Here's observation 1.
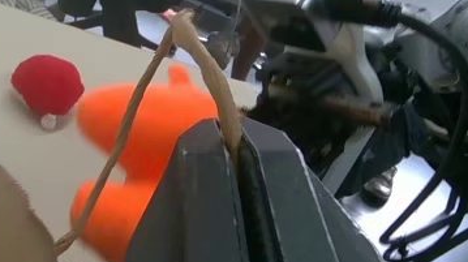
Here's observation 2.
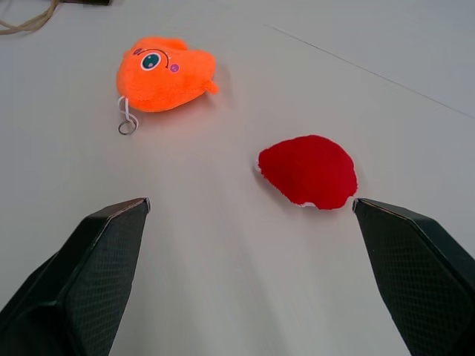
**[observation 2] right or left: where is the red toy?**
right

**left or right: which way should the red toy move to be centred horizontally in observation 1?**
right

